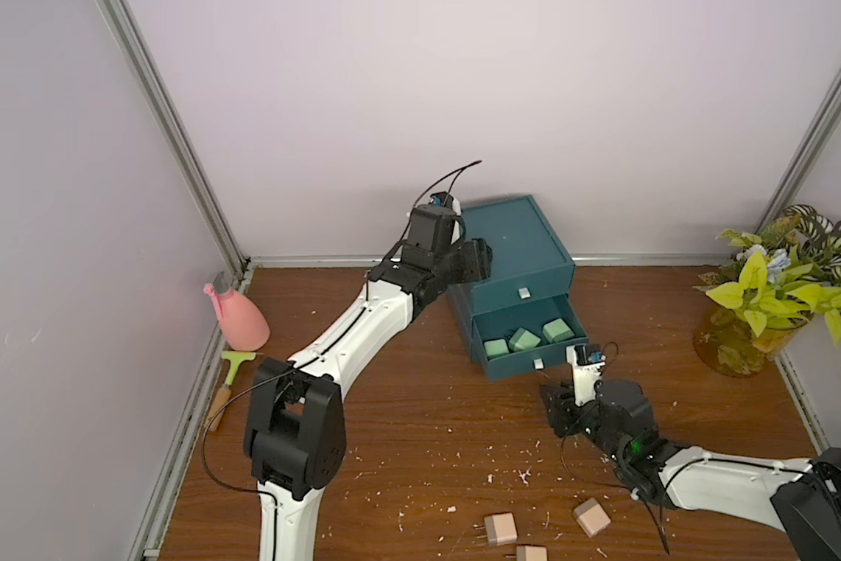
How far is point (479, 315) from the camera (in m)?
0.942
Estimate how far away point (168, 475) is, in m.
0.969
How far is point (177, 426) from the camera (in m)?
1.036
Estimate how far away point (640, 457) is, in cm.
71.2
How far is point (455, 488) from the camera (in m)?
0.898
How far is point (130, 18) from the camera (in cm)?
85.2
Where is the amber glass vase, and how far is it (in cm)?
(751, 326), 80.2 cm
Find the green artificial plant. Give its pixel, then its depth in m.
(804, 264), 0.871 m
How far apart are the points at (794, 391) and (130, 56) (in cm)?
135.2
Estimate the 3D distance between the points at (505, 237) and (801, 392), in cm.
67.7
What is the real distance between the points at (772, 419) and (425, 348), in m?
0.661
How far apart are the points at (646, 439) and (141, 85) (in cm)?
98.9
